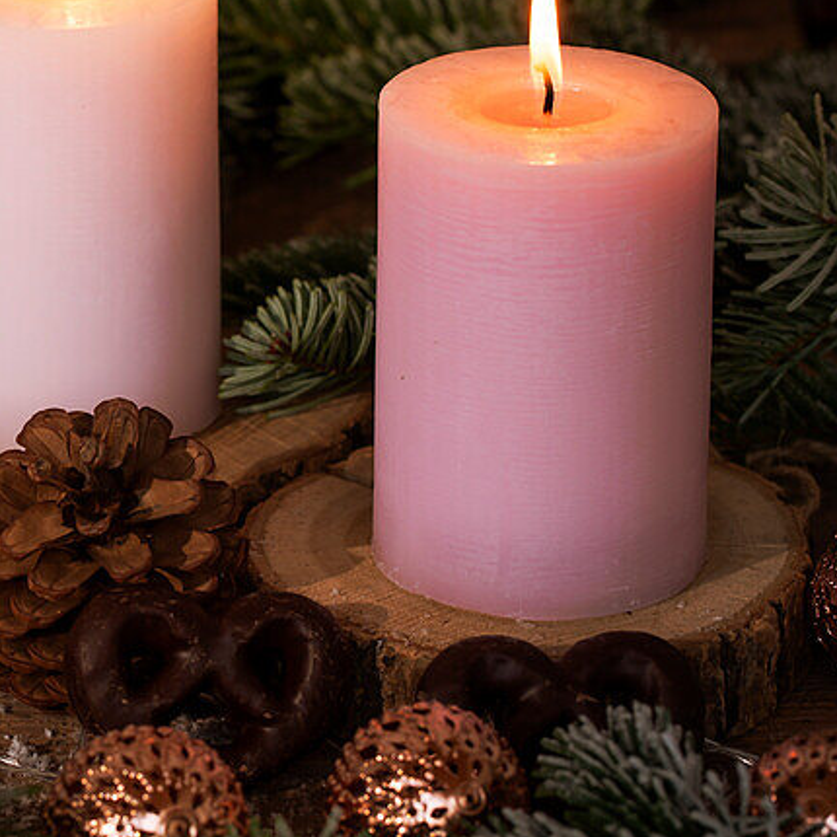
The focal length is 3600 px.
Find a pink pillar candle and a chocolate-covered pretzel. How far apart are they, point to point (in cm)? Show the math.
Pink pillar candle: at (544, 333), depth ≈ 70.7 cm
Chocolate-covered pretzel: at (563, 684), depth ≈ 69.6 cm
Offset in the image plane ≈ 6.8 cm
Depth offset = 70.7 - 69.6 = 1.1 cm
Straight-line distance = √(offset in the image plane² + depth offset²) = √(6.8² + 1.1²) = 6.9 cm
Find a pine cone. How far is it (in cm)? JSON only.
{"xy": [80, 536], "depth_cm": 72.9}
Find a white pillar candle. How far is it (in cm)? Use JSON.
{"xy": [57, 180], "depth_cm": 77.8}
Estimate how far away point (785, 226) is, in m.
0.779
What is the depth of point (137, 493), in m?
0.737
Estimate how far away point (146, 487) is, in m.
0.738
